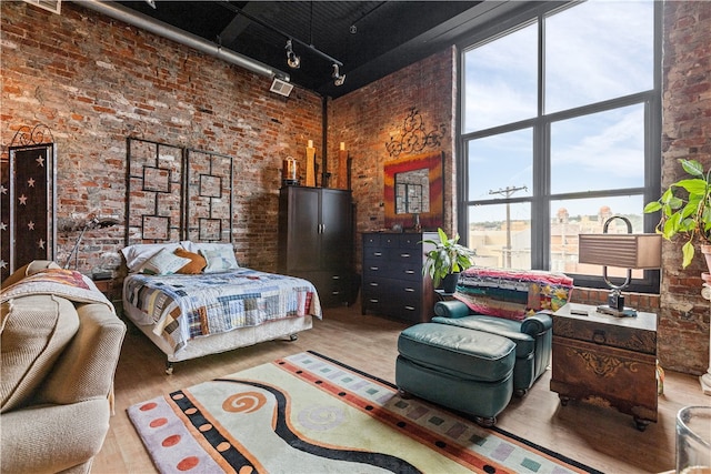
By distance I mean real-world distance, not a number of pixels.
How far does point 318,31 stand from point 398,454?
4.67 m

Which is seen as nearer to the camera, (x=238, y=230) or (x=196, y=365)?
(x=196, y=365)

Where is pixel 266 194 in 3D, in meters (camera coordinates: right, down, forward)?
(-1.43, -0.67, 5.17)

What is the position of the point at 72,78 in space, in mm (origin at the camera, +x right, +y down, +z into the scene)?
(-3095, -1739, 3547)

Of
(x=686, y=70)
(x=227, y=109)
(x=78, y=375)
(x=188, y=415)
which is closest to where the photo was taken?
(x=78, y=375)

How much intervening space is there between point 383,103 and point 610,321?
4.15 m

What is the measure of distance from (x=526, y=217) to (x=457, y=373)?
7.92ft

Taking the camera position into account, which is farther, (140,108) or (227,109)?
(227,109)

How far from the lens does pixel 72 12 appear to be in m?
3.55

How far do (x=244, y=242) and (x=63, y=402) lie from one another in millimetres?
3926

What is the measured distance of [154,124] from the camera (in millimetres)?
4105

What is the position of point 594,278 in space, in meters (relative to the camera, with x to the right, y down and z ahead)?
(2.37, 0.41, 3.21)

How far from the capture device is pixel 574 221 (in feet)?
11.0

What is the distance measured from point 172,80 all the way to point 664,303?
5847mm

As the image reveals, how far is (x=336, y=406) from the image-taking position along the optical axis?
7.04 ft

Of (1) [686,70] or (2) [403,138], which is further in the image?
(2) [403,138]

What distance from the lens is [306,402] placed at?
7.22 feet

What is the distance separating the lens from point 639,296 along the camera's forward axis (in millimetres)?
2881

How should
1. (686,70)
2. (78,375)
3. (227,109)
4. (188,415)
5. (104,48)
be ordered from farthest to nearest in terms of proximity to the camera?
(227,109), (104,48), (686,70), (188,415), (78,375)

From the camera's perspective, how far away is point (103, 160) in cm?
377

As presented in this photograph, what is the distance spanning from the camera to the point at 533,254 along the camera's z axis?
3.59 metres

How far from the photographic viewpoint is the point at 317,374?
8.61 feet

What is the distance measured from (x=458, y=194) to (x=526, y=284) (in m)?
1.78
